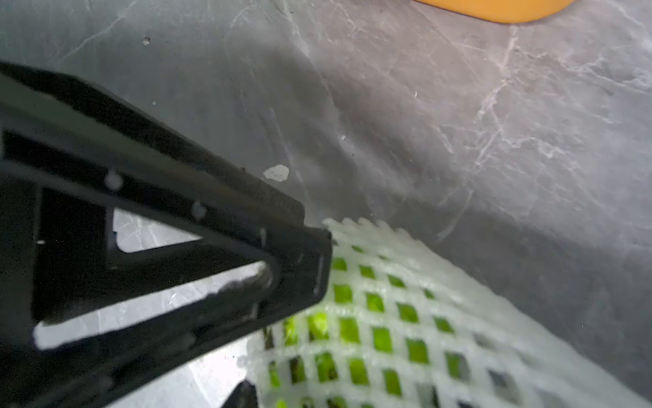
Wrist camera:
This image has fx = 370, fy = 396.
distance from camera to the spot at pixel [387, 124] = 0.182 m
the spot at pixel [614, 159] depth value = 0.158 m
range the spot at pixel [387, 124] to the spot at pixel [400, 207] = 0.040 m
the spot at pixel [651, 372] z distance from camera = 0.142 m
